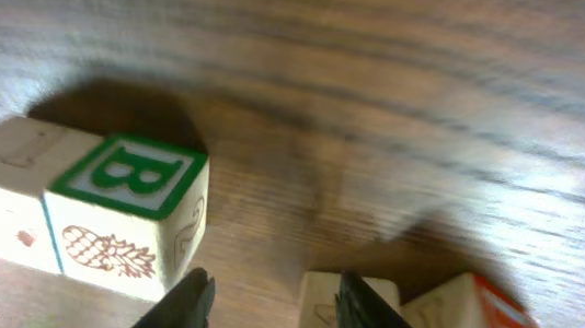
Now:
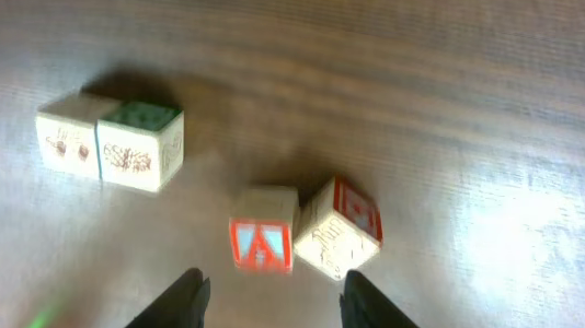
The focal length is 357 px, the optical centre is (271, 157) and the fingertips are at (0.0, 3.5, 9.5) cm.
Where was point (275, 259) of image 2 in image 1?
out of view
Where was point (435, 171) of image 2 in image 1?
out of view
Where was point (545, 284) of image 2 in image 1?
out of view
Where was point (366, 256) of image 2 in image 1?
out of view
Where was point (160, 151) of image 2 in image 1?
[168, 245]
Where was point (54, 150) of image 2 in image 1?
out of view
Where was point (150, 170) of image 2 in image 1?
[151, 276]
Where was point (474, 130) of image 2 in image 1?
out of view
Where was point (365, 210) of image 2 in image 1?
out of view
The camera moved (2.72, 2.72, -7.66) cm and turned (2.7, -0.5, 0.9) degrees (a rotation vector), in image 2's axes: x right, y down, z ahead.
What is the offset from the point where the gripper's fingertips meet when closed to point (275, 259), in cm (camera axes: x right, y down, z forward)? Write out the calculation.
Match in image 1: out of view, so can't triangulate
Depth ~ 17.2 cm
Right of the camera = (x - centre x) * depth / focal length = (275 - 271) * 17.2 / 357 = 0.2 cm
Down from the camera = (y - centre y) * depth / focal length = (259 - 157) * 17.2 / 357 = 4.9 cm
From the fingertips = (right, down, depth) - fingertips = (0.2, 4.9, 17.2) - (0.0, 3.5, 9.5) = (0.2, 1.4, 7.7) cm
Between the fingers? no
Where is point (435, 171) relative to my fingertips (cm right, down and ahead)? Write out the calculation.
Match in image 1: out of view, so can't triangulate
Depth ~ 16.6 cm
Right of the camera = (x - centre x) * depth / focal length = (435 - 271) * 16.6 / 357 = 7.6 cm
Down from the camera = (y - centre y) * depth / focal length = (171 - 157) * 16.6 / 357 = 0.7 cm
From the fingertips = (right, down, depth) - fingertips = (7.6, 0.7, 16.6) - (0.0, 3.5, 9.5) = (7.6, -2.8, 7.1) cm
Between the fingers? no
